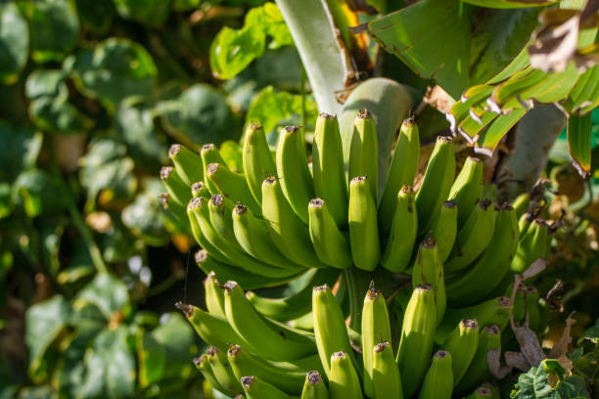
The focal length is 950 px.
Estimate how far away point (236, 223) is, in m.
1.008
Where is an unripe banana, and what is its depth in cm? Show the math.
Pixel: (399, 171)
Edge pixels: (382, 231), (413, 119)
Span in the image = √((413 − 382)² + (231 − 119)²) = 116 px
True span ≈ 12.6 cm
Distance = focal length × true span / span in the image = 950 × 12.6 / 116 = 103.2 cm
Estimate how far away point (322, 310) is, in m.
0.974
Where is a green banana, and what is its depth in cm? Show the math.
Pixel: (330, 167)
Edge pixels: (322, 112), (340, 227)
Span in the image = √((340 − 322)² + (227 − 112)²) = 116 px
True span ≈ 12.4 cm
Distance = focal length × true span / span in the image = 950 × 12.4 / 116 = 101.6 cm
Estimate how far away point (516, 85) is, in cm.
90.8
